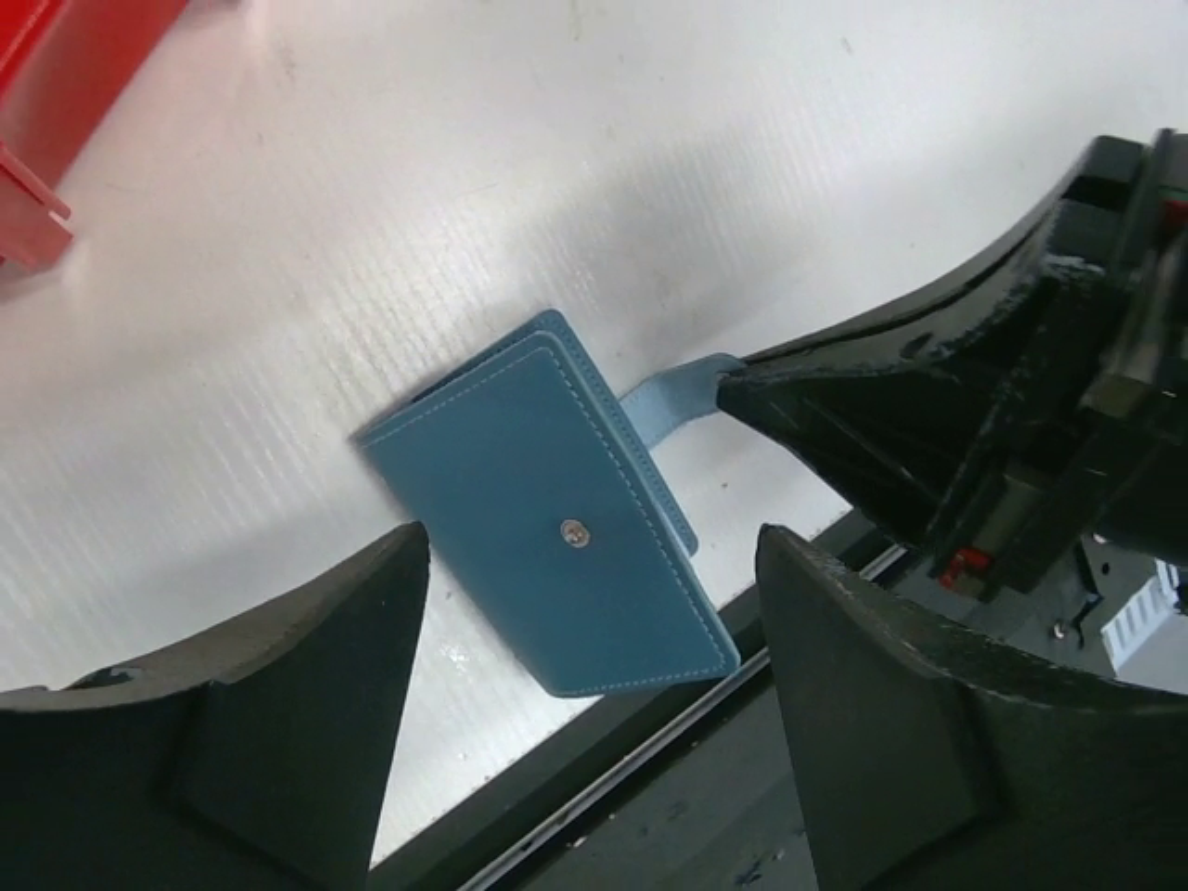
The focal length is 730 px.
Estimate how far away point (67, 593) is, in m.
0.199
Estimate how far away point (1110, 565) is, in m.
0.352
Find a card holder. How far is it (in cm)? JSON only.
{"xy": [548, 531], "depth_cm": 21.2}
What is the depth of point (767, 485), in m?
0.287
